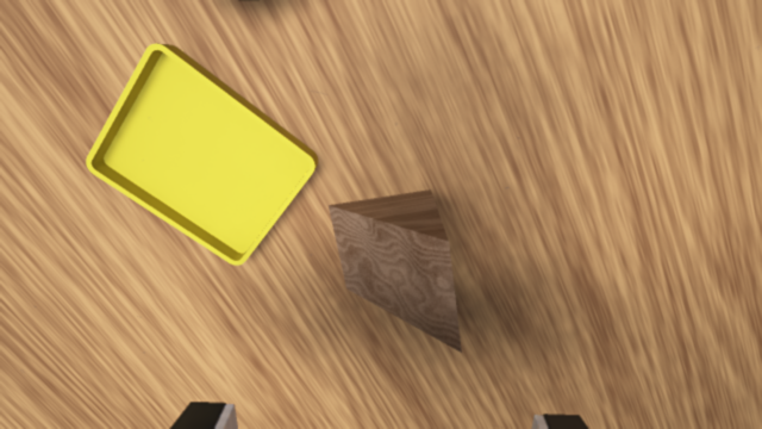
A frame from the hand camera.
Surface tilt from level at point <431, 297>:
50 degrees
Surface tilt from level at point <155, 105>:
0 degrees
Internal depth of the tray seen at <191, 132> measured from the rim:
0.8 cm
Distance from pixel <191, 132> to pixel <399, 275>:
10.5 cm
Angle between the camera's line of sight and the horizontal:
69 degrees
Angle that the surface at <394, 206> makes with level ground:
90 degrees
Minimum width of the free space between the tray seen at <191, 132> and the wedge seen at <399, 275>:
1.4 cm
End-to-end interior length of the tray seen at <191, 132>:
7.1 cm
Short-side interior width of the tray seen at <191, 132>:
5.8 cm
